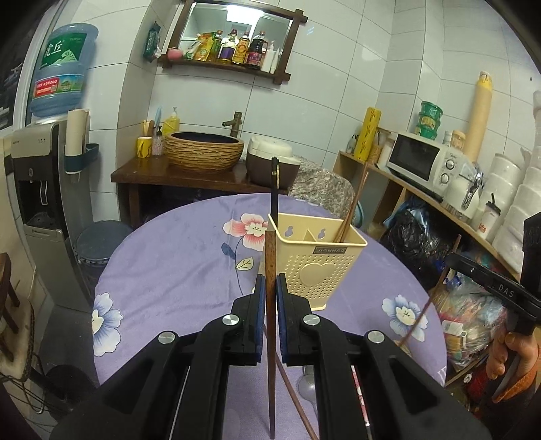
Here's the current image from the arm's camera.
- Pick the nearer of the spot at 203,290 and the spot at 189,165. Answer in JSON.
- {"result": "spot at 203,290"}
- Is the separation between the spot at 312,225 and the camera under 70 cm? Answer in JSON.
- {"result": true}
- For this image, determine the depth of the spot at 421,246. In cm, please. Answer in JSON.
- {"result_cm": 71}
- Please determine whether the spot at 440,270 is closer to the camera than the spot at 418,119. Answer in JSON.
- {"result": true}
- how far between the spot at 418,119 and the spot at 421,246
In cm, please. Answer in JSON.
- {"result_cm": 82}
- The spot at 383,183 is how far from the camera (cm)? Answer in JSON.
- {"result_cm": 117}
